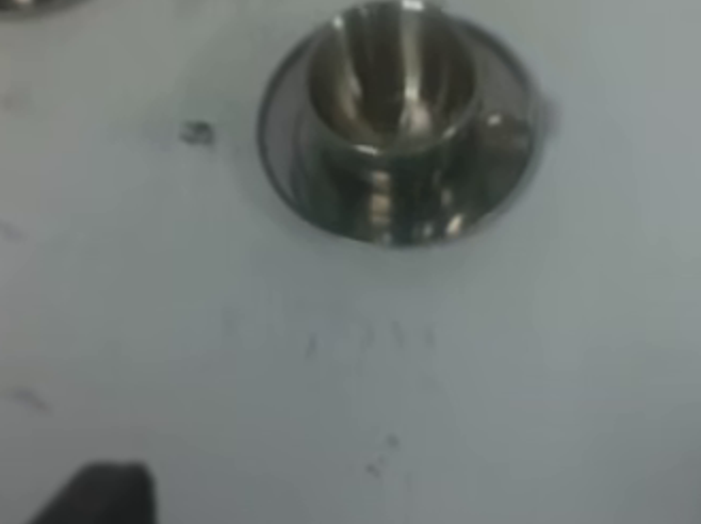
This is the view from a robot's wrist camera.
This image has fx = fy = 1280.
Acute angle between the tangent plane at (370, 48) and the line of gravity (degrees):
32
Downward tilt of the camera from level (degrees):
64
